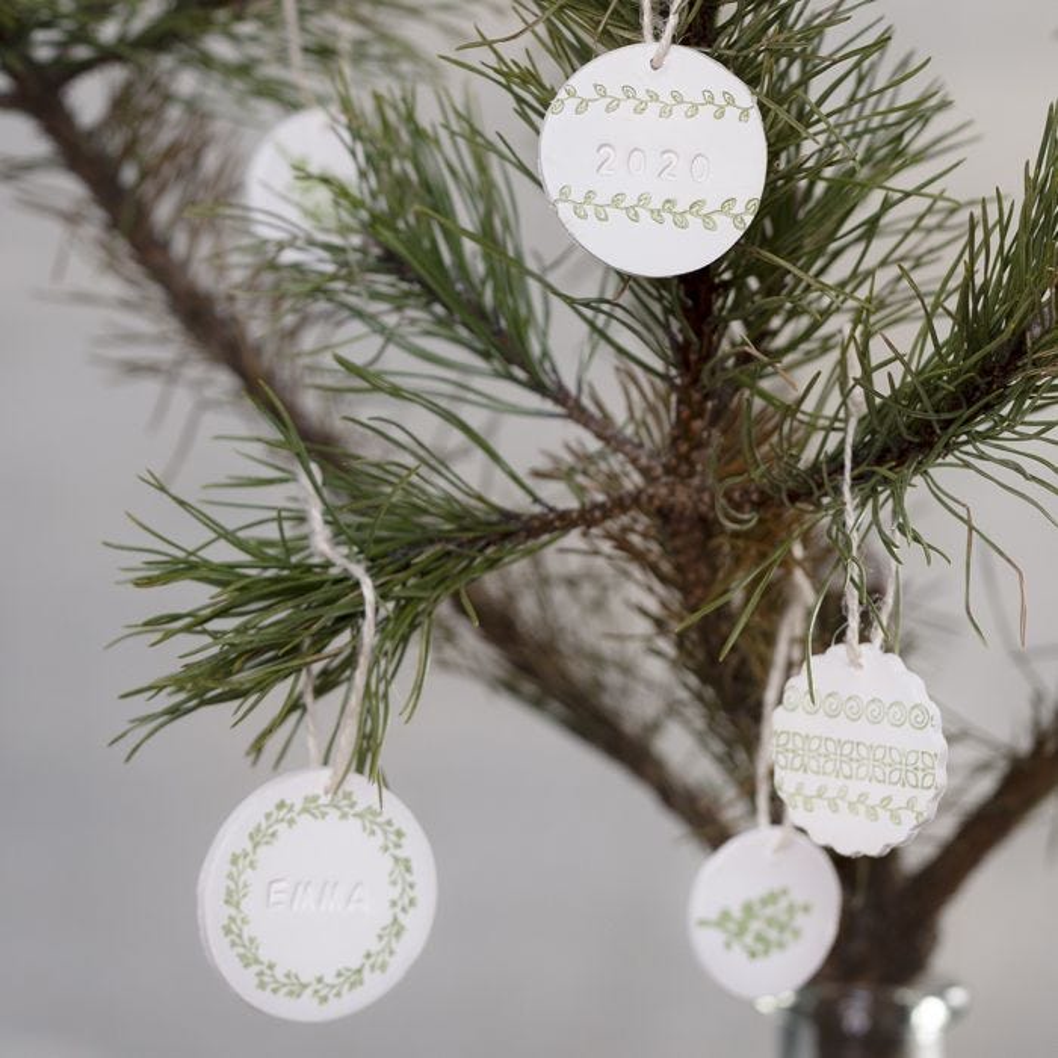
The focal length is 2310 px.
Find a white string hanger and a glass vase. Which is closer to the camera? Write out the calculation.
White string hanger: pixel (368, 635), depth ≈ 55.6 cm
Glass vase: pixel (869, 1020), depth ≈ 77.0 cm
Depths: 55.6 < 77.0
Closer: white string hanger
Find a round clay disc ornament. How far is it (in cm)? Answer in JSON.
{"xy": [316, 895], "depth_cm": 56.8}
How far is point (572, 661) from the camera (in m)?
0.801
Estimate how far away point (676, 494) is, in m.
0.582
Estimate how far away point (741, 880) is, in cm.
64.5
